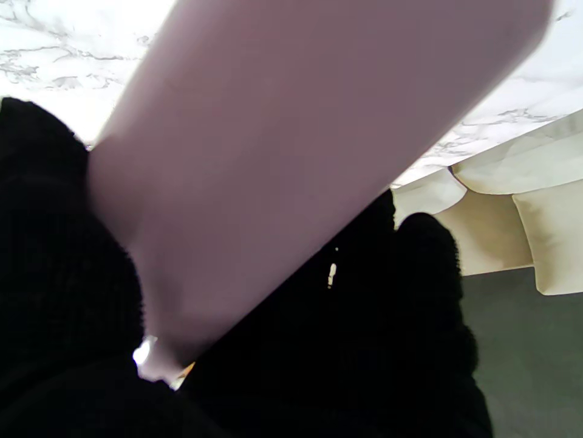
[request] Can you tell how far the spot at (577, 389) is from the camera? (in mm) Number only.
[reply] 421
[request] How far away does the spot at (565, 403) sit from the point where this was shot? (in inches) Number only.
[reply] 16.7
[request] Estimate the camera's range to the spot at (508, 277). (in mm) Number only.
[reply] 496
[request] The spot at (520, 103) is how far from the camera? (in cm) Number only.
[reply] 31.9
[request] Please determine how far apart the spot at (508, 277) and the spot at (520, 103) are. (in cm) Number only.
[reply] 28.1
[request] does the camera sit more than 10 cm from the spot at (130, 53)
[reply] Yep
